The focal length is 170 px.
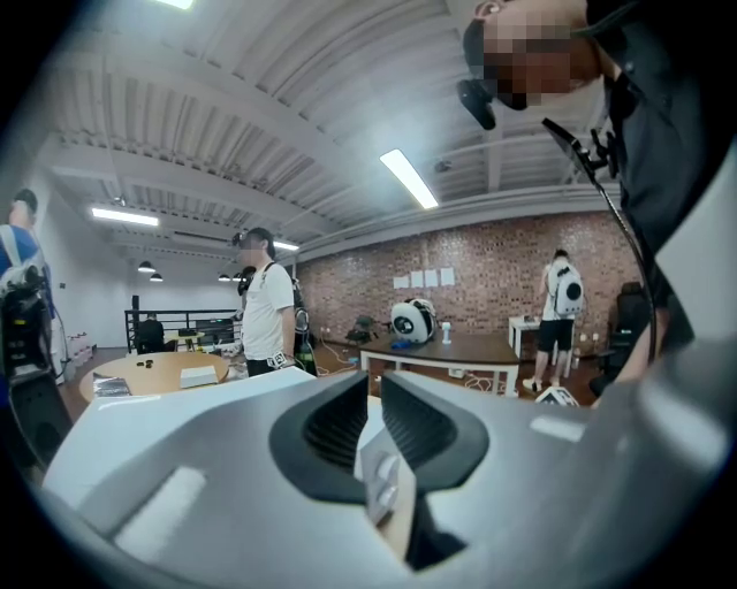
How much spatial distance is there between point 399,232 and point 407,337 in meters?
2.400

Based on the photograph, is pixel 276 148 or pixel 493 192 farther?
pixel 493 192

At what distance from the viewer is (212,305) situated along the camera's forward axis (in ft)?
12.661

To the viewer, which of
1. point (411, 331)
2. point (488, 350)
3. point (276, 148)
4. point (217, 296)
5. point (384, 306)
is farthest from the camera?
point (217, 296)

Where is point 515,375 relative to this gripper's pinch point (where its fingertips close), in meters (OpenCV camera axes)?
(0.848, 0.476, 0.679)

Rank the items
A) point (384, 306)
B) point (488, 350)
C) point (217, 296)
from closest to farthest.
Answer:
point (488, 350)
point (384, 306)
point (217, 296)

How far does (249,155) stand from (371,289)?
301.6 cm

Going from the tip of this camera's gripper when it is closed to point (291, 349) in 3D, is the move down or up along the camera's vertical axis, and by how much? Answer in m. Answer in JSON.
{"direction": "down", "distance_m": 0.312}

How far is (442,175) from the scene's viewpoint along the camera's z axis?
2.230 meters

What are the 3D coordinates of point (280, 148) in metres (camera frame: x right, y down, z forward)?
(-1.062, -1.625, 1.597)

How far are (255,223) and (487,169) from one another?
444.0 cm

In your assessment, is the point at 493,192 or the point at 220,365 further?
the point at 493,192

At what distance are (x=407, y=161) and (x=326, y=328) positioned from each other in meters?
3.860

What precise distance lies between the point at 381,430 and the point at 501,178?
338.4 cm

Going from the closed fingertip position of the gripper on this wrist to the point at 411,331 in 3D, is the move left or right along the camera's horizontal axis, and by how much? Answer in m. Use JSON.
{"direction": "right", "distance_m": 0.325}

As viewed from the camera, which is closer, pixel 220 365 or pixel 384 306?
pixel 220 365

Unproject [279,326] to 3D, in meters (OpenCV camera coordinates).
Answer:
(-0.539, 0.235, 0.947)

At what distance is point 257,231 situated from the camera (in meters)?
1.004

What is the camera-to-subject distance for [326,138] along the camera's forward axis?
1526 mm

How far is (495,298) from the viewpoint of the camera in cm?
242.3

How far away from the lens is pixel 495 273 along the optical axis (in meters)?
2.436

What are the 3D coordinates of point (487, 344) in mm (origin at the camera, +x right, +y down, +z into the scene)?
(915, 456, 1178)

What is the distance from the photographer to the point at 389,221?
305.2cm

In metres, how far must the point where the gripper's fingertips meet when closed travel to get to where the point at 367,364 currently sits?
1.423

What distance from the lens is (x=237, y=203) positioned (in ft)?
6.757

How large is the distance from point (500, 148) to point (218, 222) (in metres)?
5.069

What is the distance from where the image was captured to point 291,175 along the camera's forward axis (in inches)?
83.33
